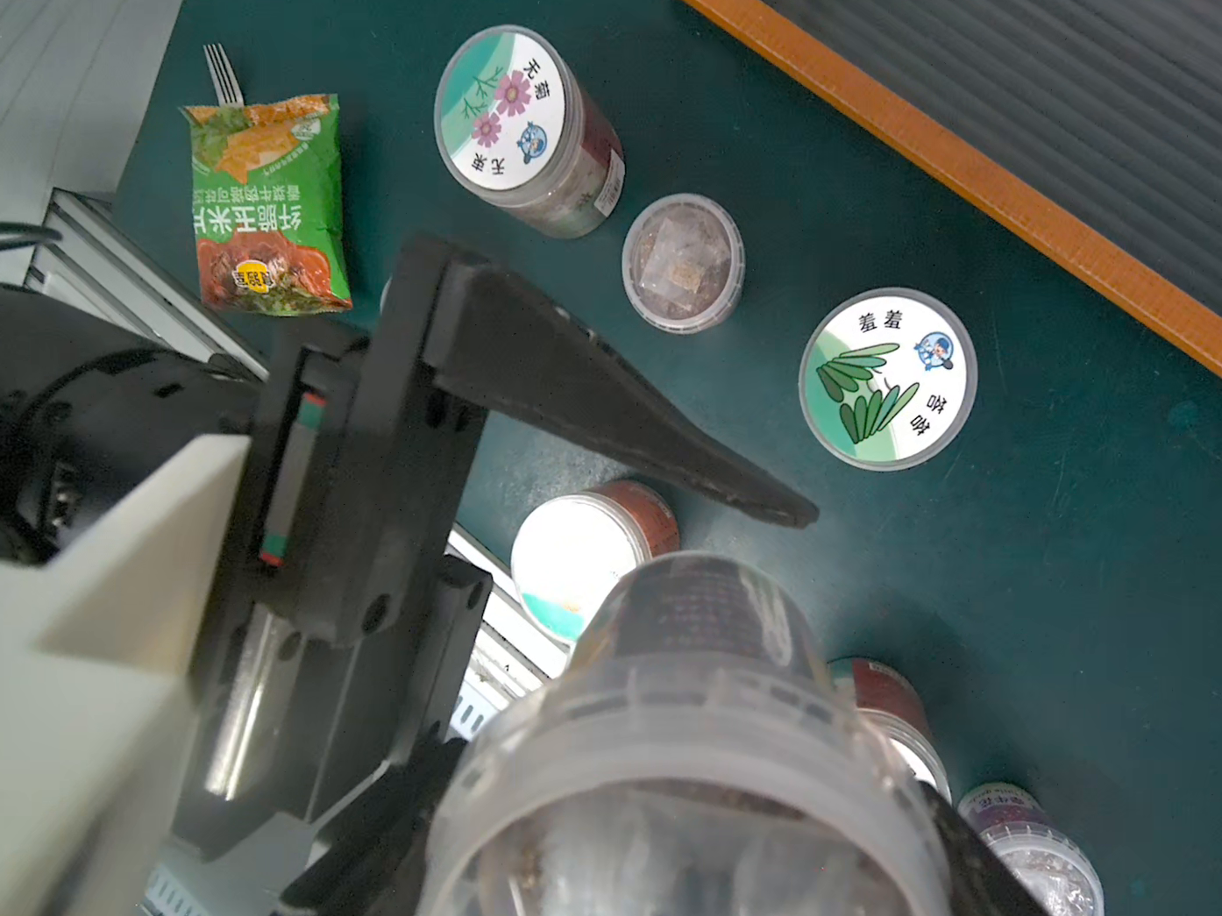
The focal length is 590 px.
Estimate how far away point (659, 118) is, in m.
0.394
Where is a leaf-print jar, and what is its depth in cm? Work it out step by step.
Location: (529, 144)
Edge pixels: (463, 185), (585, 93)
Size in the image = √((585 − 463)² + (185 − 93)²) = 153 px
True size ≈ 8.3 cm
Distance = focal length × true size / size in the image = 590 × 8.3 / 153 = 32.0 cm
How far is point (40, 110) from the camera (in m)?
0.462
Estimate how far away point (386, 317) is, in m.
0.106
